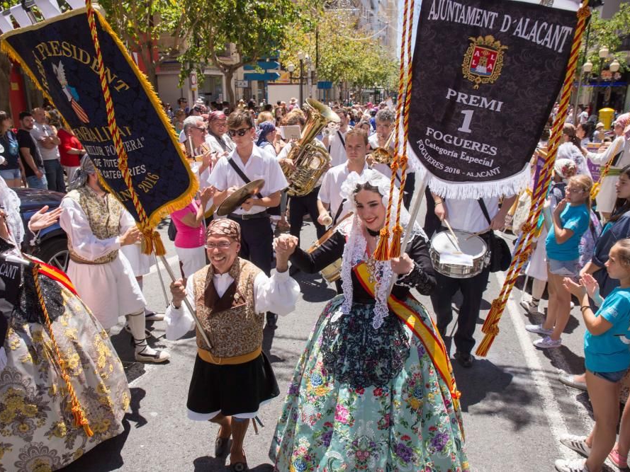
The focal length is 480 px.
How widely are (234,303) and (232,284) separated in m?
0.12

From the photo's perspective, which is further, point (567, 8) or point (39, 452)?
point (39, 452)

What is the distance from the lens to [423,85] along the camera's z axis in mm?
2236

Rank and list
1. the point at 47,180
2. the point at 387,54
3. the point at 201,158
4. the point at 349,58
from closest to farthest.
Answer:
the point at 201,158 < the point at 47,180 < the point at 349,58 < the point at 387,54

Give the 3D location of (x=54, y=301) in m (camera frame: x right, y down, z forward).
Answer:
(-1.72, 0.43, 3.11)

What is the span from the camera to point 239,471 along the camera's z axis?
308 cm

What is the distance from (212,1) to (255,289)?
11866mm

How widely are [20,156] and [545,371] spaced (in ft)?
30.8

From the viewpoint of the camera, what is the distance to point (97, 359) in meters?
3.20

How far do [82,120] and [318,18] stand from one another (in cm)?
2836

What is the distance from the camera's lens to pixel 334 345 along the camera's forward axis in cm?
257

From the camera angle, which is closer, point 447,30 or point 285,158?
point 447,30

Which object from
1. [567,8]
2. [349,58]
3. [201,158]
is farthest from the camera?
[349,58]

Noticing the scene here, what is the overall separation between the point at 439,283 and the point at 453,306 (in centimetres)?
159

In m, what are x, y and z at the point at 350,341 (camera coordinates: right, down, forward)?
(0.19, 0.56, 2.56)

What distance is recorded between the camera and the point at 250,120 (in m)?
4.88

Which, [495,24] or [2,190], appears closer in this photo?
[495,24]

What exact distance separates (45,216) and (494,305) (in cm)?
312

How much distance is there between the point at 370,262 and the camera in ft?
8.69

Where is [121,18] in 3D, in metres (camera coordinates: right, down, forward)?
(-4.36, -4.90, 10.66)

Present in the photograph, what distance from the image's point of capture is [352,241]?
274 cm

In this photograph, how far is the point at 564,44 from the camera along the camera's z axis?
1954mm

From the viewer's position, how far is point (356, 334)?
258cm
